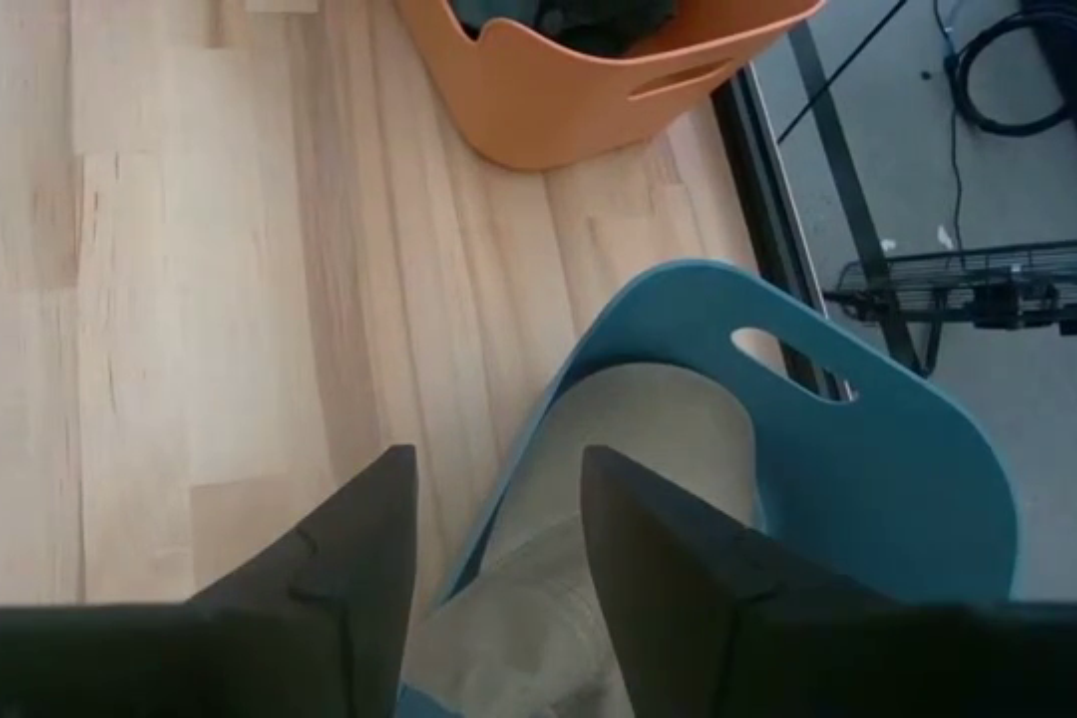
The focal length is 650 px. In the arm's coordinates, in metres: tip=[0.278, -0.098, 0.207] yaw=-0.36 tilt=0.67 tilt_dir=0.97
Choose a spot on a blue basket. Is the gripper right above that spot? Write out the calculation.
Blue basket: at (890, 459)
Where the gripper would land: (381, 527)
Offset right in the picture ≈ 0.219 m
Offset up in the picture ≈ 0.028 m
Picture right, in the arm's axes = (cos(yaw), sin(yaw)) = (cos(-0.36), sin(-0.36)) = (0.936, -0.352)
Picture up, in the arm's axes = (-sin(yaw), cos(yaw)) = (0.352, 0.936)
Move = offset right · picture right + offset up · picture up = 0.219 · (0.936, -0.352) + 0.028 · (0.352, 0.936) = (0.215, -0.051) m
New position = tip + move = (0.278, -0.098) + (0.215, -0.051) = (0.493, -0.149) m
Length of the move = √(0.215² + (-0.051)²) = 0.221 m
Lined up (within 0.02 m)? 0.221 ≥ 0.02, so no
